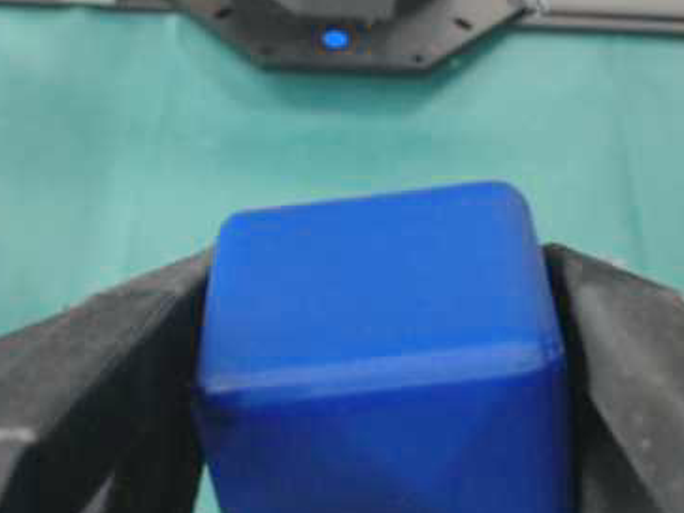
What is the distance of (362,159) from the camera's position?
1.931 ft

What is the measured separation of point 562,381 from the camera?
0.128 meters

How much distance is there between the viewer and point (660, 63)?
0.634m

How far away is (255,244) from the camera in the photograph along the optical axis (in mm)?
149

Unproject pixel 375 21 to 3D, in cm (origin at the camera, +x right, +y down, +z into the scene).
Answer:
(1.7, -11.9, 61.5)

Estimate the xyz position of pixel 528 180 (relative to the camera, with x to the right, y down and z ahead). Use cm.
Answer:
(8.9, -3.7, 58.4)

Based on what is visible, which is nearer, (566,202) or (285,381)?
(285,381)

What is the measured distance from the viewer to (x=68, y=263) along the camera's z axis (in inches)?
21.38

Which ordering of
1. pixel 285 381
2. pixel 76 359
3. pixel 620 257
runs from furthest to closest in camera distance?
pixel 620 257 → pixel 285 381 → pixel 76 359

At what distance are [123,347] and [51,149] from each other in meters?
0.489

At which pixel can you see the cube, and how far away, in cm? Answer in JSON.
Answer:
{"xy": [385, 413], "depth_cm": 13.0}

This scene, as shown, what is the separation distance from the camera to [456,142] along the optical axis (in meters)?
0.597

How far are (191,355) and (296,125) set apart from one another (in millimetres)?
472

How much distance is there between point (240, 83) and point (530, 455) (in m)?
0.501

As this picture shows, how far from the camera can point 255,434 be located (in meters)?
0.133

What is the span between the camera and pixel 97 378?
0.104 meters

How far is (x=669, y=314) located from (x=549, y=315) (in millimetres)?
17

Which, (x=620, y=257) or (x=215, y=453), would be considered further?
(x=620, y=257)
